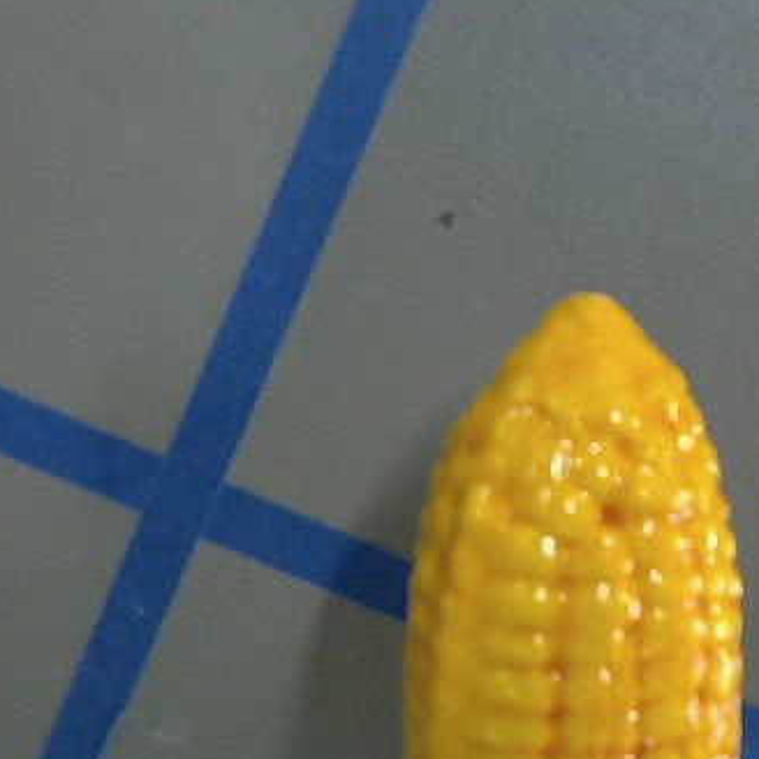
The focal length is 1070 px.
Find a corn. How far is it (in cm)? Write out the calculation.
Location: (575, 635)
Opposite edges: (410, 635), (739, 635)
Size in pixels = 739 - 410 = 329 px
True size ≈ 4.0 cm
Depth = focal length * true size / size in pixels = 1070 * 4.0 / 329 = 13.0 cm
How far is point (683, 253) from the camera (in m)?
0.17
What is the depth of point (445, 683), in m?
0.12
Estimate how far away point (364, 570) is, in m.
0.17
